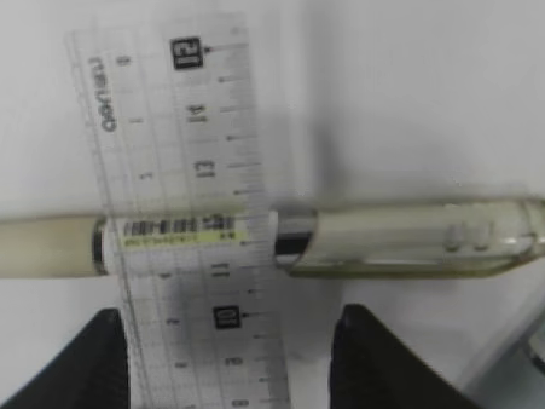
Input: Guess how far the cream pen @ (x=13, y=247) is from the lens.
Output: That's 11.2 cm.
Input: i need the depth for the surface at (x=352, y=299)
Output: I'd estimate 12.6 cm.
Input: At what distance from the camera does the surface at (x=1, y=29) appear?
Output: Roughly 10.5 cm.
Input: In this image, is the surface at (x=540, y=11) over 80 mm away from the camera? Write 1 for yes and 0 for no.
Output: 1
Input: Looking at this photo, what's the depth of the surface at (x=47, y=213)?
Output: It's about 11.7 cm away.
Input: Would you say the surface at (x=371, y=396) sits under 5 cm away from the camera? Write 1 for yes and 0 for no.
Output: 0
